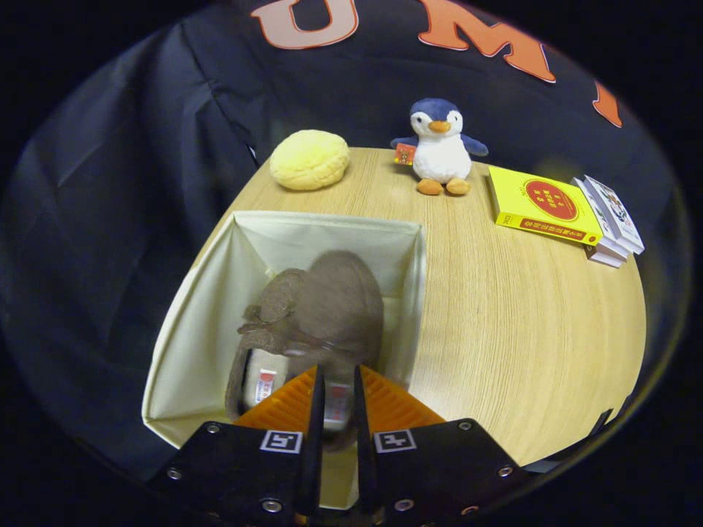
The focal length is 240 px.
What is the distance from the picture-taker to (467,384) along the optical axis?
25.6cm

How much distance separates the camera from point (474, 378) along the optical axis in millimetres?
259

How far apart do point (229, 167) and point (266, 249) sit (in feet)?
2.32

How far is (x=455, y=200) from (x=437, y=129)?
0.564ft

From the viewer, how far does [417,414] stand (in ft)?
0.27

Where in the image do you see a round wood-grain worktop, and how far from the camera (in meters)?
(523, 315), 0.301 meters

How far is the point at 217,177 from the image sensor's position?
72.5 centimetres

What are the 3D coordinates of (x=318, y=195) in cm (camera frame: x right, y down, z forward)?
(-6.7, -16.4, 48.5)

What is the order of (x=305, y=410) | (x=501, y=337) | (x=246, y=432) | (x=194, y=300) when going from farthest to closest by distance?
(x=501, y=337) → (x=194, y=300) → (x=305, y=410) → (x=246, y=432)

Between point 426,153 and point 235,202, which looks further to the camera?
point 235,202

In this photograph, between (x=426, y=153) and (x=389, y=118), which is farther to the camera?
(x=389, y=118)

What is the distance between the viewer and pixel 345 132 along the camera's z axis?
0.66m

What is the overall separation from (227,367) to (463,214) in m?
0.48

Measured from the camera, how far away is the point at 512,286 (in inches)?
13.04

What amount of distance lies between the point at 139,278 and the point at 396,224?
777 millimetres

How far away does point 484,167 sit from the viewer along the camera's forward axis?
51.8 cm

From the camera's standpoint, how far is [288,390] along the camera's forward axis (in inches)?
4.19

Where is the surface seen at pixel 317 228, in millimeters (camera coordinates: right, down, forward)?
(-31, -38, 219)
